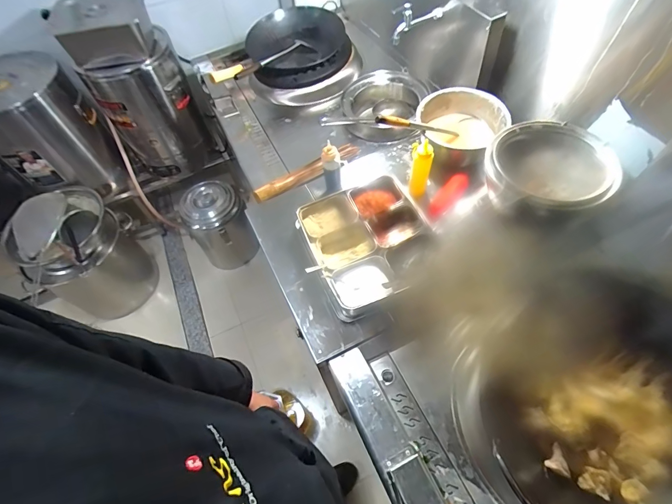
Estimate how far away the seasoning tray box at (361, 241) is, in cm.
88.3
